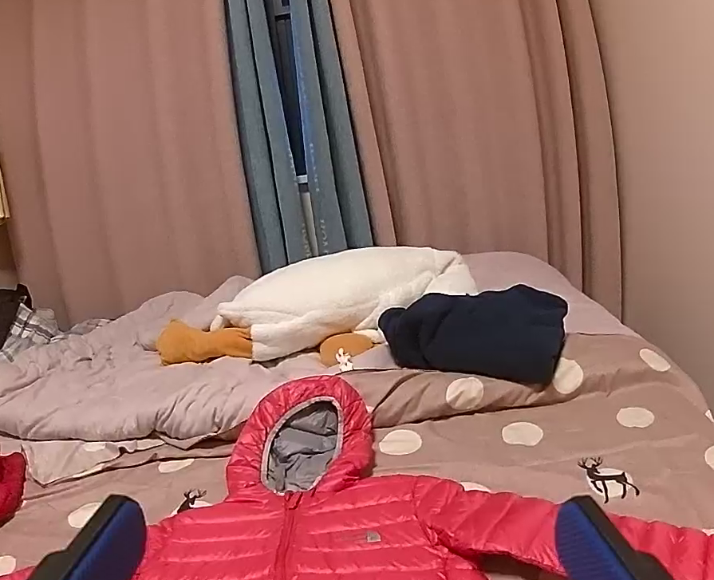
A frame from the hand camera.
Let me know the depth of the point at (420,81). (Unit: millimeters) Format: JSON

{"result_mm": 1451}

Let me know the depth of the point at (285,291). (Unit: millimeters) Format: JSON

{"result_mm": 1010}

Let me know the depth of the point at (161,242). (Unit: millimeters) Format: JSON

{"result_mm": 1612}

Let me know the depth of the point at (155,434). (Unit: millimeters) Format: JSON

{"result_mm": 851}

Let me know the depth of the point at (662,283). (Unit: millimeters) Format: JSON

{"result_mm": 1318}

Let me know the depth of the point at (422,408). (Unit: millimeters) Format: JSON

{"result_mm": 790}

